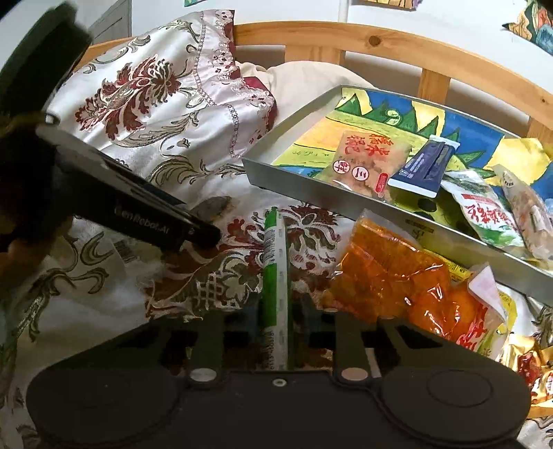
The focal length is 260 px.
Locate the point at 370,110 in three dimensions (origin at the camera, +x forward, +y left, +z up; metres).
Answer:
(0.348, -0.141, 0.199)

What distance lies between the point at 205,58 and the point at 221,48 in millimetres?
40

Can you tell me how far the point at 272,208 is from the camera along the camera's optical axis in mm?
231

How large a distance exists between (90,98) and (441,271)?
468mm

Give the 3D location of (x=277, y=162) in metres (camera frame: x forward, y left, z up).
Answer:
(0.299, 0.003, 0.091)

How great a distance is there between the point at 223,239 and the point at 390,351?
15.7 centimetres

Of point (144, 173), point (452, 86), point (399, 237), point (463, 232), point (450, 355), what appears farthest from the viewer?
point (452, 86)

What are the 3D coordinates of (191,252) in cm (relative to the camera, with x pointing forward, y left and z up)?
(19.2, 6.8, -1.1)

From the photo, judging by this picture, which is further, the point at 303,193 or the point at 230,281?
the point at 303,193

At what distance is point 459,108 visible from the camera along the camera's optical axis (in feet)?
0.940

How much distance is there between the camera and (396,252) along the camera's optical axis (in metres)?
0.154

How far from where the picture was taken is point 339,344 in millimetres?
72

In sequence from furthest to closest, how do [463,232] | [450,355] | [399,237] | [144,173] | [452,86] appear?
[452,86]
[144,173]
[463,232]
[399,237]
[450,355]

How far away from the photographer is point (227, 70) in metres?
0.361

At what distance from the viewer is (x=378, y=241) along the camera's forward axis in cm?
15.9

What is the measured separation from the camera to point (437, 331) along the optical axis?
0.398 feet

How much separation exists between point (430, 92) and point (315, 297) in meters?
0.361

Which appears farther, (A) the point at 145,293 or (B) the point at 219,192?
(B) the point at 219,192

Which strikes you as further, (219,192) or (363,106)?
(363,106)

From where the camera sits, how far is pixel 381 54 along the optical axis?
31.2cm

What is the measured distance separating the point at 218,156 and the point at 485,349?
0.332 metres

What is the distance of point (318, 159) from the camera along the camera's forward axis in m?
0.292

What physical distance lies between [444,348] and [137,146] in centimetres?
30.5
